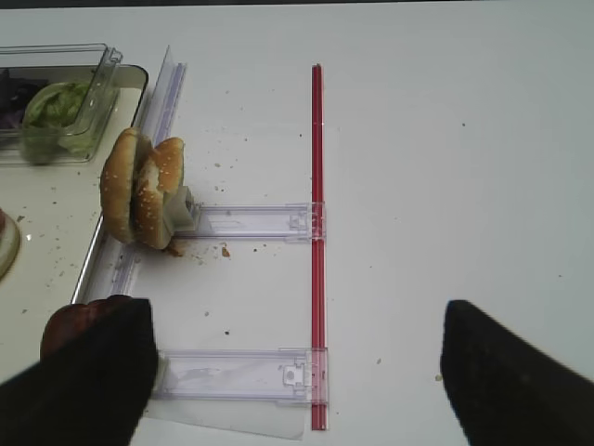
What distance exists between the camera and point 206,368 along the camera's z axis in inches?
13.15

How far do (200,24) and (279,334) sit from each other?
438 millimetres

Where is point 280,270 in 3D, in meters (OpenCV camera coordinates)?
(-0.016, 0.052, 0.381)

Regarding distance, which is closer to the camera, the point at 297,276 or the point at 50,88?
the point at 297,276

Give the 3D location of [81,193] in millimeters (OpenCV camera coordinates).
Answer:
(-208, -14, 434)

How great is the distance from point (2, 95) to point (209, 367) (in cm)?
37.3

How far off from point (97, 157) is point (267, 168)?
0.173m

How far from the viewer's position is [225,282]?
376 millimetres

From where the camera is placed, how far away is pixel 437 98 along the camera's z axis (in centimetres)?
50.3

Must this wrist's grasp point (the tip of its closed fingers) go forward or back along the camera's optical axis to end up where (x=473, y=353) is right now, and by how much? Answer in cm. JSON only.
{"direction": "back", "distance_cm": 2.0}

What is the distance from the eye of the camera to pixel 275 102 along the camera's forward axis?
506 millimetres

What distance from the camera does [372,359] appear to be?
33.5 cm

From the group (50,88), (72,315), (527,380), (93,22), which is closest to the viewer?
(527,380)

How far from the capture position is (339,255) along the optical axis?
388 millimetres

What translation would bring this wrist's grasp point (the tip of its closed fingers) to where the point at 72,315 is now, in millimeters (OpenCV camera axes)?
(-145, 35, 173)

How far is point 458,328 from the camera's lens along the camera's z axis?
107 millimetres

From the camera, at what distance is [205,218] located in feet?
1.359

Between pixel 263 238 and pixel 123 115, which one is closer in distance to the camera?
pixel 263 238

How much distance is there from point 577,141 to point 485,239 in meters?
0.162

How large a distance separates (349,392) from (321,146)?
0.791ft

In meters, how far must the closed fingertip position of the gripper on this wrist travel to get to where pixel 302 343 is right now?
0.234

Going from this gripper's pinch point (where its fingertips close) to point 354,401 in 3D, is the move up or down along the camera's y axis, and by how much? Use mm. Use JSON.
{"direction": "down", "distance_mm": 102}

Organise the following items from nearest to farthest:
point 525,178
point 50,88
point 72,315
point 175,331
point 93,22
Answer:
point 72,315, point 175,331, point 525,178, point 50,88, point 93,22

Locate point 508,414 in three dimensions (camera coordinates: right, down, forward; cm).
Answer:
(3.9, 3.9, 8.6)

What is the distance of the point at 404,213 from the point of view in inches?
16.20

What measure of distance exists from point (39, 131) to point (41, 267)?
0.137 meters

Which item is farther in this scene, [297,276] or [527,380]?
[297,276]
